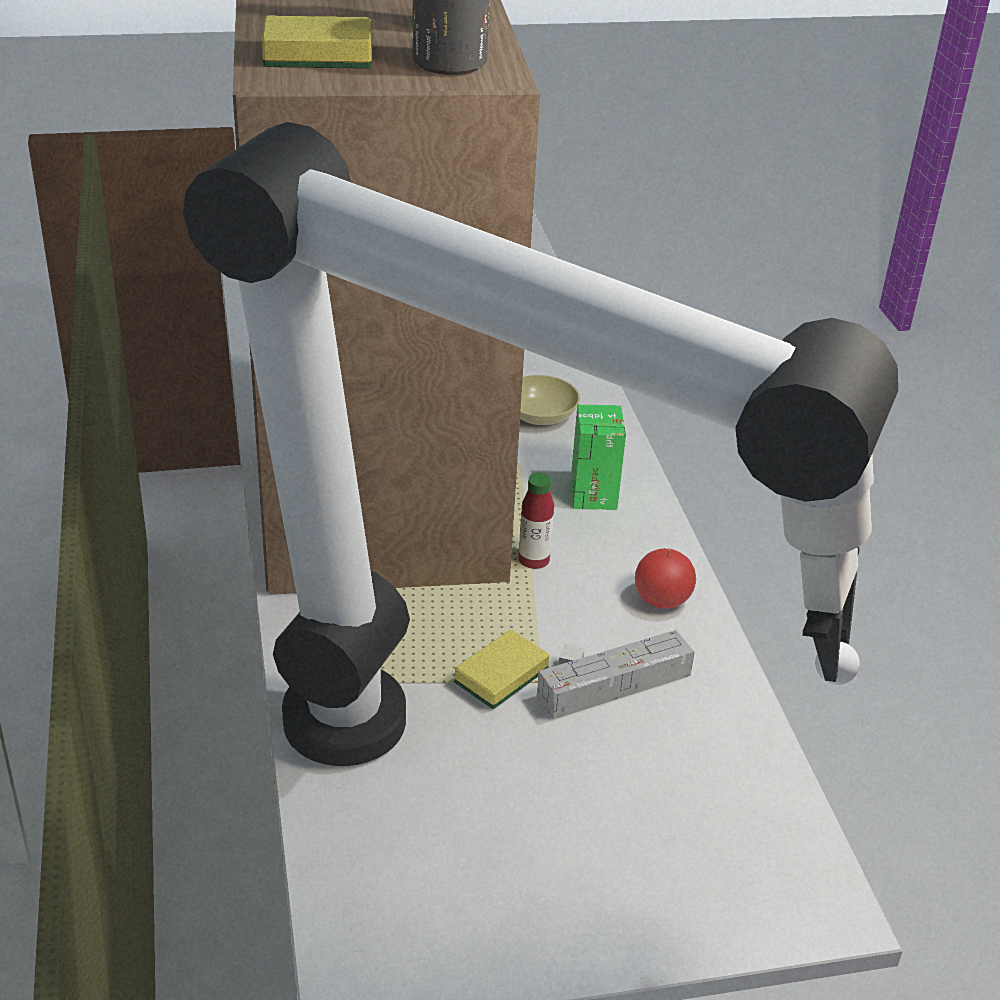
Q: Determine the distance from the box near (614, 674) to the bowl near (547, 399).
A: 0.65 m
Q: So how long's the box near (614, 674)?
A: 0.20 m
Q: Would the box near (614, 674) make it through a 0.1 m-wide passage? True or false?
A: true
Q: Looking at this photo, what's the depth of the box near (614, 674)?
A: 1.71 m
